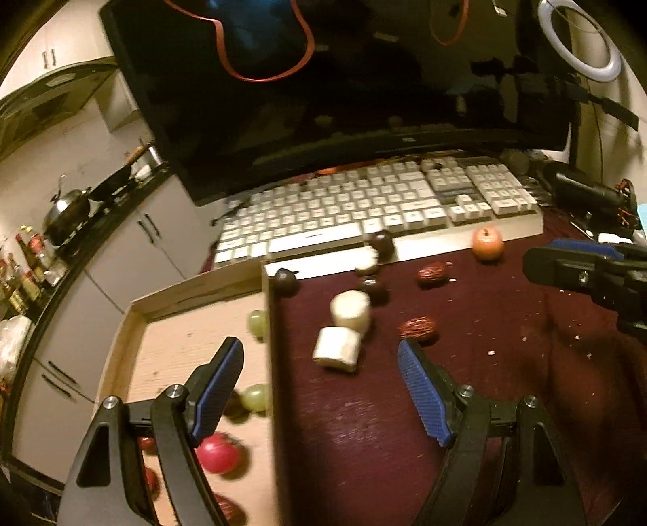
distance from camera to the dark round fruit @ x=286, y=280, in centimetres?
~24.8 cm
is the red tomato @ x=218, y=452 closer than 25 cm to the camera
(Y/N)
Y
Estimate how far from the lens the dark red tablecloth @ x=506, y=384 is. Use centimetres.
~13.1 cm
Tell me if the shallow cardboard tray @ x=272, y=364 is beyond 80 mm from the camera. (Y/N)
Y
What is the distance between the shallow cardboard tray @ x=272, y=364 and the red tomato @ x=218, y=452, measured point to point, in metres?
~0.076 m
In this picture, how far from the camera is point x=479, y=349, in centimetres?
~15.8 cm
